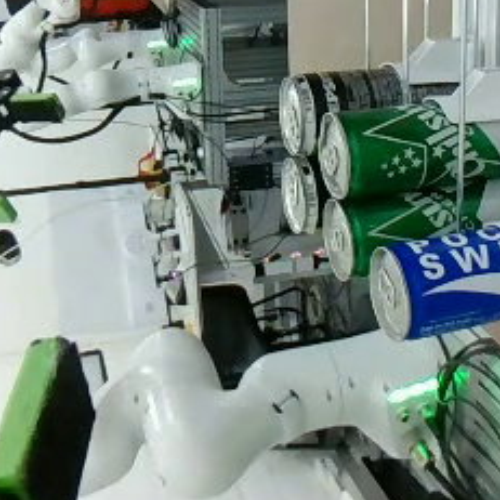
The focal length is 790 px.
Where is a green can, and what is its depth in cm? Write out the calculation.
Pixel: (375, 150)
Endpoints: (420, 105), (429, 187)
Apparent size = sqrt((429 - 420)^2 + (187 - 105)^2) = 82 px
Physical size ≈ 5.0 cm
Depth = focal length * physical size / apparent size = 790 * 5.0 / 82 = 48.2 cm
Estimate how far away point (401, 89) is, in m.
0.526
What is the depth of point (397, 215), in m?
0.469
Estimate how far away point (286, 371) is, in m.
0.936
